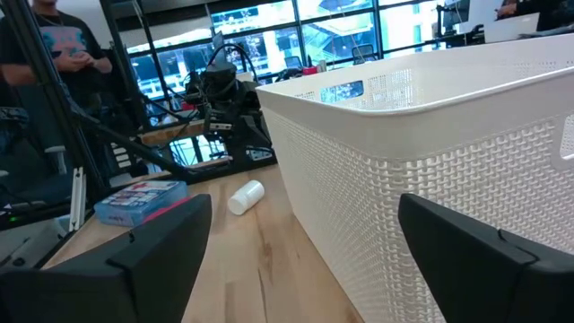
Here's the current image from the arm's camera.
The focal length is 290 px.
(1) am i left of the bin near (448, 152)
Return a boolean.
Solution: True
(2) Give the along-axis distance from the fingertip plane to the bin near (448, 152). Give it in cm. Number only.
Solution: 3.9
